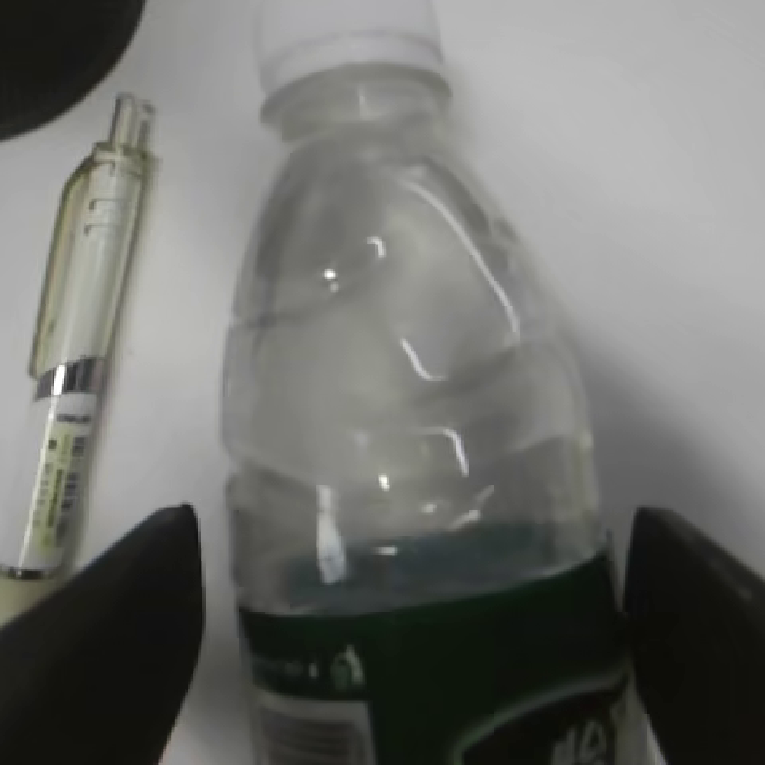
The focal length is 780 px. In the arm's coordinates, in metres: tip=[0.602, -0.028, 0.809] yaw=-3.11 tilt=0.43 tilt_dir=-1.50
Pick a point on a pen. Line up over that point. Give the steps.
Pen: pixel (102, 195)
Spot straight below the gripper: (410, 585)
Offset right in the picture ≈ -0.060 m
Offset up in the picture ≈ 0.068 m
Picture right, in the arm's axes = (cos(yaw), sin(yaw)) = (cos(-3.11), sin(-3.11)) = (-1.000, -0.032)
Picture up, in the arm's axes = (-sin(yaw), cos(yaw)) = (0.032, -1.000)
Move = offset right × picture right + offset up × picture up = -0.060 × (-1.000, -0.032) + 0.068 × (0.032, -1.000) = (0.062, -0.066) m
New position = tip + move = (0.602, -0.028) + (0.062, -0.066) = (0.664, -0.094) m
Length of the move = √(0.062² + (-0.066)²) = 0.091 m
Already lined up (within 0.02 m)? 0.091 ≥ 0.02, so no
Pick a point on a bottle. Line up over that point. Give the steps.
Bottle: pixel (421, 561)
Spot straight below the gripper: (410, 585)
Offset right in the picture ≈ 0.002 m
Offset up in the picture ≈ 0.007 m
Picture right, in the arm's axes = (cos(yaw), sin(yaw)) = (cos(-3.11), sin(-3.11)) = (-1.000, -0.032)
Picture up, in the arm's axes = (-sin(yaw), cos(yaw)) = (0.032, -1.000)
Move = offset right × picture right + offset up × picture up = 0.002 × (-1.000, -0.032) + 0.007 × (0.032, -1.000) = (-0.002, -0.007) m
New position = tip + move = (0.602, -0.028) + (-0.002, -0.007) = (0.600, -0.035) m
Length of the move = √((-0.002)² + (-0.007)²) = 0.007 m
Already lined up (within 0.02 m)? 0.007 < 0.02, so yes
